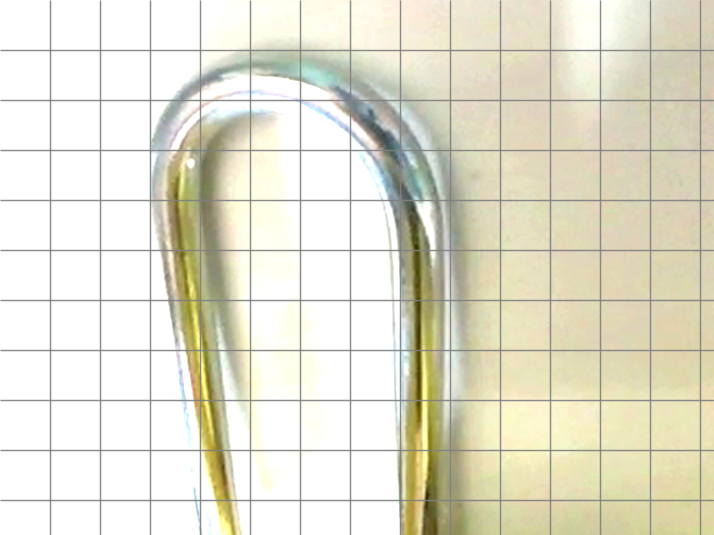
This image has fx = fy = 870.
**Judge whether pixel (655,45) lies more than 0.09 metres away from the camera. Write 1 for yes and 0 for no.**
0

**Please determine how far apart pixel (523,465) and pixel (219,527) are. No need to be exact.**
Approx. 0.03 metres

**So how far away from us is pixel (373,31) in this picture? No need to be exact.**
Approx. 0.06 metres

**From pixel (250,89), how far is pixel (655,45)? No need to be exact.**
Approx. 0.03 metres

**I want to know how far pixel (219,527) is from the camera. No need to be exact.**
Approx. 0.09 metres

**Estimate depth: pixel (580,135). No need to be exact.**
Approx. 0.06 metres

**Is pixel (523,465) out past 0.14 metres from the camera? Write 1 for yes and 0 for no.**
0

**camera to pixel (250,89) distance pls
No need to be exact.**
Approx. 0.07 metres

